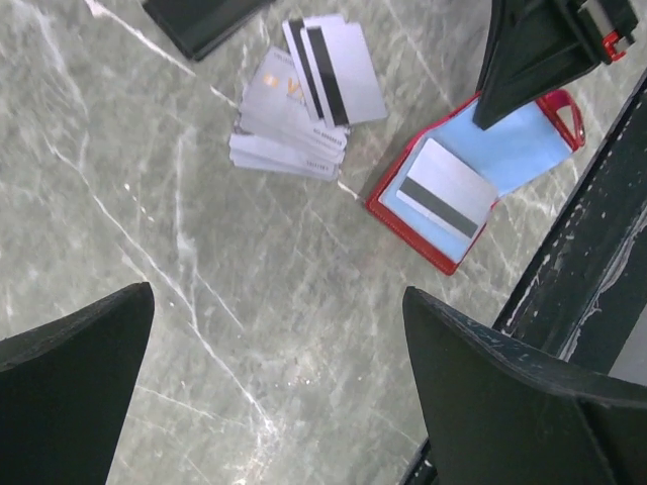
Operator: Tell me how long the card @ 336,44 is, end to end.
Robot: 8.5 cm
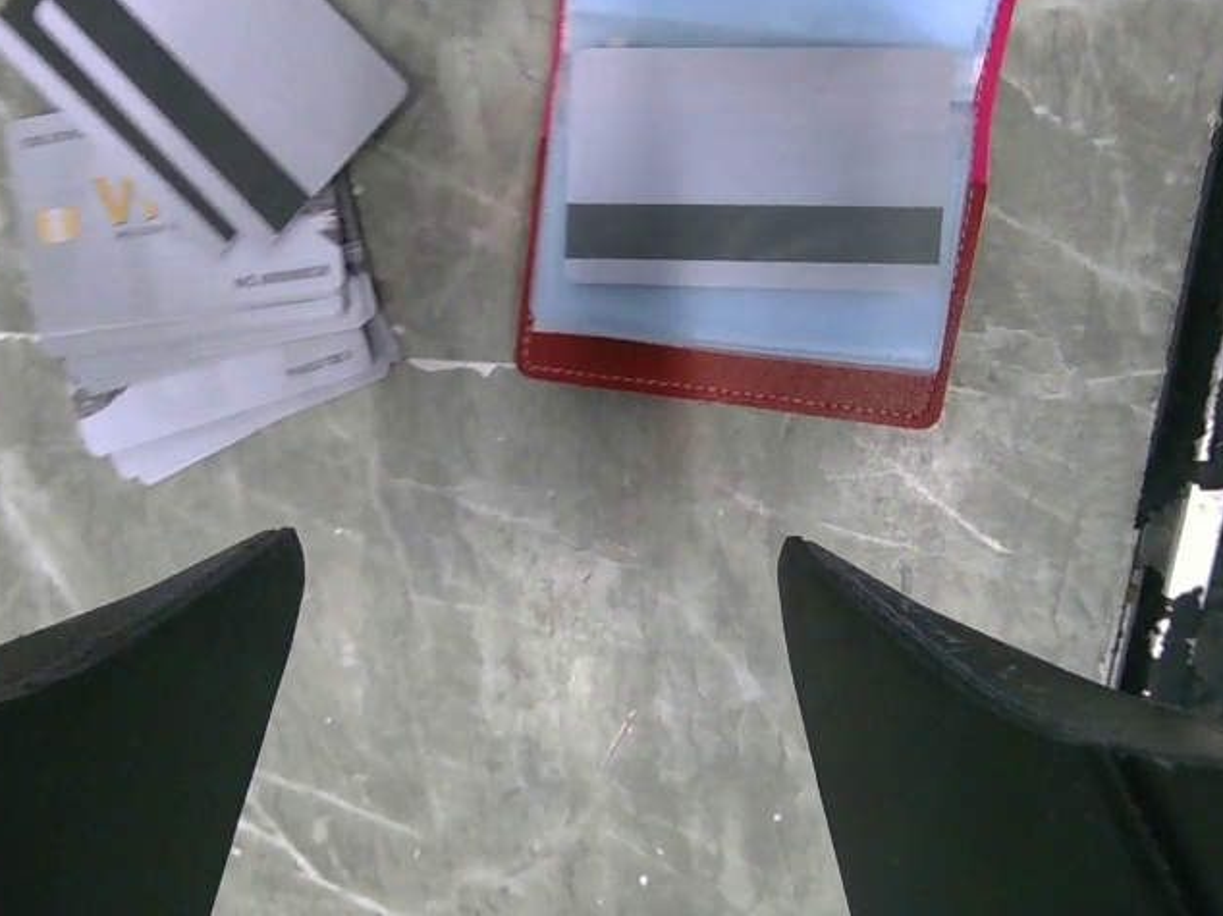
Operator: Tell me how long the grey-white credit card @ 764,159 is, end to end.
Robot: 8.7 cm
